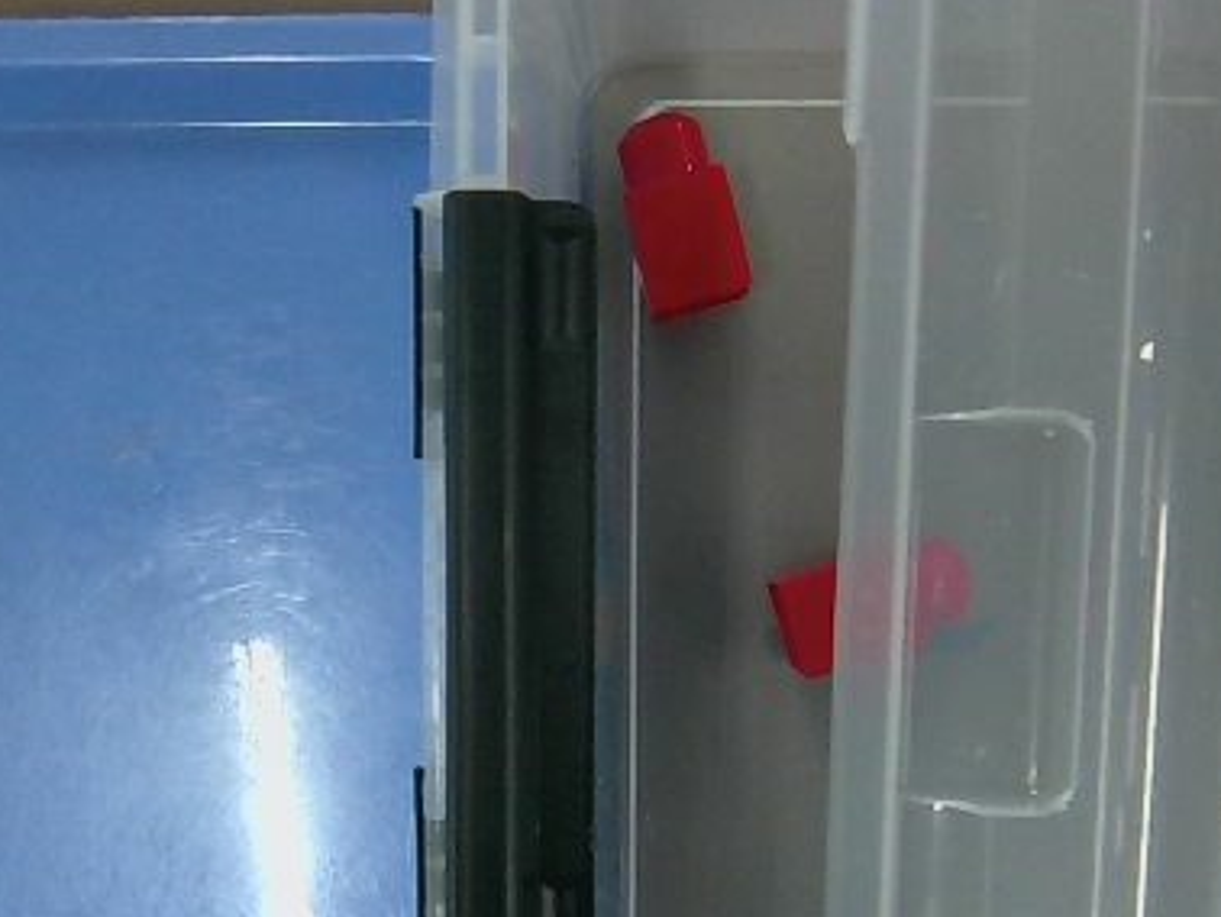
Question: So how long's the small red plastic block at (x=679, y=192)?
Answer: approximately 60 millimeters

Question: For my lab report, what is the width of the small red plastic block at (x=679, y=192)?
Answer: approximately 32 millimeters

Question: depth from camera for the shallow blue plastic tray
Answer: approximately 487 millimeters

Question: Distance of the small red plastic block at (x=679, y=192) relative to the shallow blue plastic tray at (x=53, y=476)?
Answer: approximately 220 millimeters

